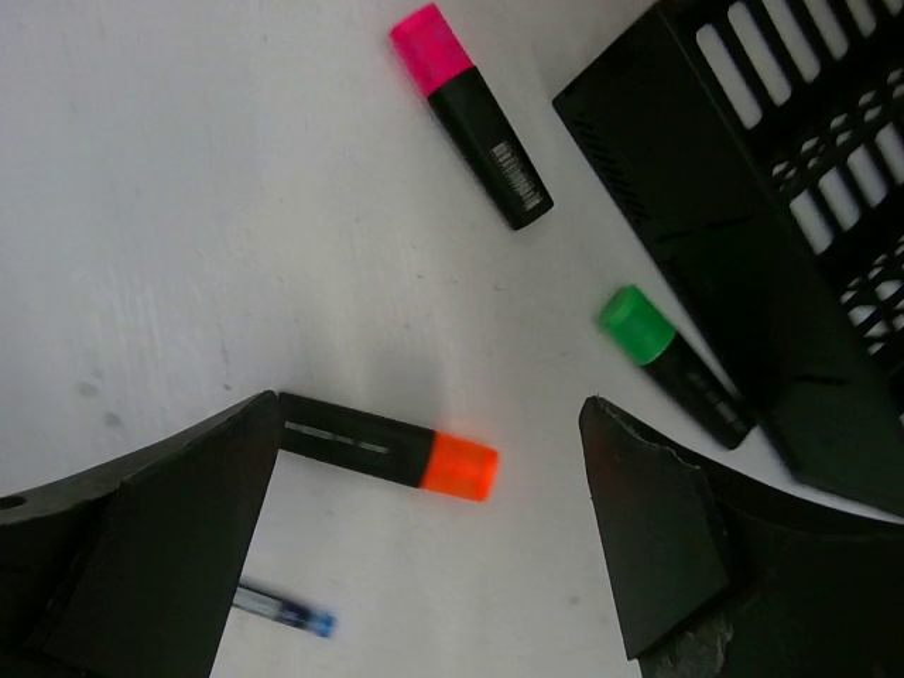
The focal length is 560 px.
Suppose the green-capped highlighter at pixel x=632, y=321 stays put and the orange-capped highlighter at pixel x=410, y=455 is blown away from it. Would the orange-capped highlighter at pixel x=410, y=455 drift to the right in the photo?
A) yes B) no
B) no
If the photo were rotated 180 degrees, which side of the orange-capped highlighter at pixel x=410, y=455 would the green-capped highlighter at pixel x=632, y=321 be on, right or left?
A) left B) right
A) left
